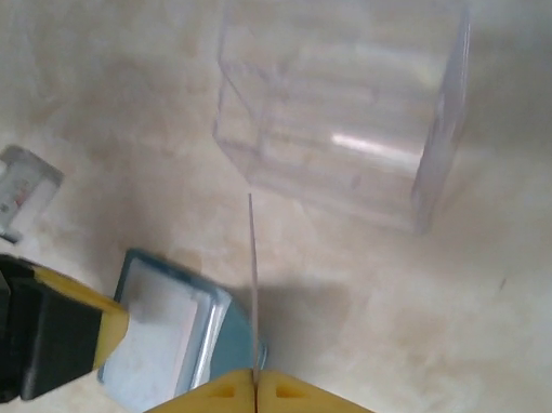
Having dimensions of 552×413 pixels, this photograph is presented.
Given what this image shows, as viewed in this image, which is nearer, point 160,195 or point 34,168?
point 34,168

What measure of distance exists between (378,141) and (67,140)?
247 millimetres

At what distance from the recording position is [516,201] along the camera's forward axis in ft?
0.634

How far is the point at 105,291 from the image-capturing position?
305mm

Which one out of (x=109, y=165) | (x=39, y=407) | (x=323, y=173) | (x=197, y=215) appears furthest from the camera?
(x=39, y=407)

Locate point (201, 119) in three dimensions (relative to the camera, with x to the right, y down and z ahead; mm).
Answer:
(-48, -56, 275)

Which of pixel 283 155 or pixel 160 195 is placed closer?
pixel 283 155

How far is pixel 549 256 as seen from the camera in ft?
0.610

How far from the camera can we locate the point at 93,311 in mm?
226

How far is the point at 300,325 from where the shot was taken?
0.771ft

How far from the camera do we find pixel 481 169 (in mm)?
201

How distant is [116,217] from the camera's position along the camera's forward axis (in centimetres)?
30.5

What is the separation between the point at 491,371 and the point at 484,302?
31 mm

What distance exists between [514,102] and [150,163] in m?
0.216

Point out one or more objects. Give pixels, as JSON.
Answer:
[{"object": "clear tray", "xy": [342, 109]}, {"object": "card", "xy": [253, 281]}]

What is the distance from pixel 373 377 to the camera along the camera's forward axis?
0.215m

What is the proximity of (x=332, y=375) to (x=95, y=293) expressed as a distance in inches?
6.18

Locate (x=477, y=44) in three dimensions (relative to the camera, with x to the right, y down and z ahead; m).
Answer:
(0.093, -0.075, 0.205)
